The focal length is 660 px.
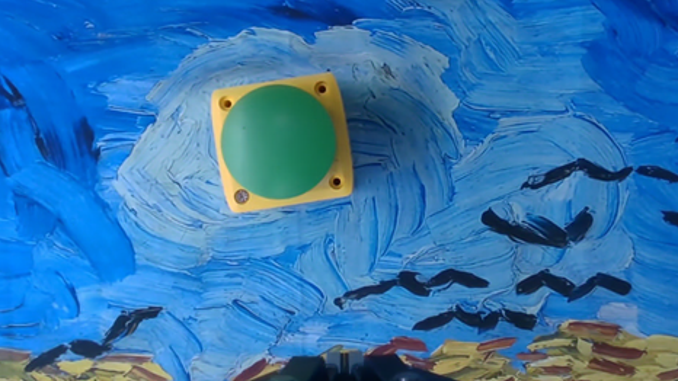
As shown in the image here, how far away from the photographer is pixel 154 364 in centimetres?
42.9

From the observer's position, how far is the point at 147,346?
16.90 inches

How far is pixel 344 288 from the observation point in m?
0.427

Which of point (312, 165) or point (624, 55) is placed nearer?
point (312, 165)

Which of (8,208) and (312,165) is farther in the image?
(8,208)

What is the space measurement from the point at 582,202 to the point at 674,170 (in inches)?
2.47

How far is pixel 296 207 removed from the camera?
1.401 ft

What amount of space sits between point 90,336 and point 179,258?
0.248 ft

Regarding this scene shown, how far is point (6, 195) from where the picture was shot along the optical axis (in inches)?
16.96

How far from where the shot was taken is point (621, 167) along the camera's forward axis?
423mm

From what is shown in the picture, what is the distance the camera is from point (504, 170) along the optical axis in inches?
16.70

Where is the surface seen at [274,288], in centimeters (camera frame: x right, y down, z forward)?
(-4.2, 6.4, 42.8)

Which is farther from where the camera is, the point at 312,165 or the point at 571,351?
the point at 571,351

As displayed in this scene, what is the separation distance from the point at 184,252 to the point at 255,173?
4.49 inches

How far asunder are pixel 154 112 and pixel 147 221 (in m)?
0.071

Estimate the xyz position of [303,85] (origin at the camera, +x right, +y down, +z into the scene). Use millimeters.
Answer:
(-20, -58, 363)

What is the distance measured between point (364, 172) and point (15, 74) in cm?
23.3

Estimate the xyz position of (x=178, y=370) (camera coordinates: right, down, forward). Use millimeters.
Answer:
(-103, 116, 429)

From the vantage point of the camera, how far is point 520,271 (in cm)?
42.4

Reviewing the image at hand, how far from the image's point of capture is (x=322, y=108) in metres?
0.343

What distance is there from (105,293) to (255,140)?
6.58 inches
